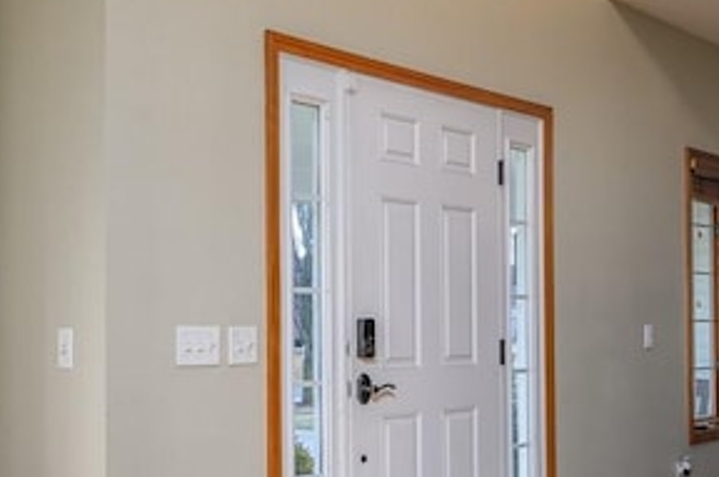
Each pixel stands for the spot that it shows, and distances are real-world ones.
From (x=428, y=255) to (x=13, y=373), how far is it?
1553 millimetres

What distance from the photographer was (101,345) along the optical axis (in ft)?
9.68

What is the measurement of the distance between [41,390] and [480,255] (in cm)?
185

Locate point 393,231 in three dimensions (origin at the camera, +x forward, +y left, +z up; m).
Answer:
(3.84, -0.12, 0.02)

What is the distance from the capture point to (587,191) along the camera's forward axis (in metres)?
4.90

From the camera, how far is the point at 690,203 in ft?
18.6

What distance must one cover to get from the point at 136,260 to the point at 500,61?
2.02 metres

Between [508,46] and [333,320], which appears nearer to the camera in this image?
[333,320]

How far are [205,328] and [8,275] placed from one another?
66 centimetres

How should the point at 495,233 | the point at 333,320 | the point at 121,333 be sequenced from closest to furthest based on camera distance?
1. the point at 121,333
2. the point at 333,320
3. the point at 495,233

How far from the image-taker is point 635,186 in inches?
206

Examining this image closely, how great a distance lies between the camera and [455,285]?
4.11m

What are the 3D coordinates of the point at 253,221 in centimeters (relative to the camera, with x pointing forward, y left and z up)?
(337, 34, 5)

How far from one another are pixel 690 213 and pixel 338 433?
2.91m

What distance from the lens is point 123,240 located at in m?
3.02

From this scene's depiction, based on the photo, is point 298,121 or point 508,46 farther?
point 508,46

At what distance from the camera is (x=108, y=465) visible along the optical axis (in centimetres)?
292

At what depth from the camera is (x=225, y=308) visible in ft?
10.7

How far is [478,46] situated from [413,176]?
71 centimetres

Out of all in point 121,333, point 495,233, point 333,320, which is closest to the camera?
point 121,333

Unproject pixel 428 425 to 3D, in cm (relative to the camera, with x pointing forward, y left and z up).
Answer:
(393, -26, -71)

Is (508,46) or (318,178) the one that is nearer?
(318,178)

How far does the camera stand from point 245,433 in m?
3.28
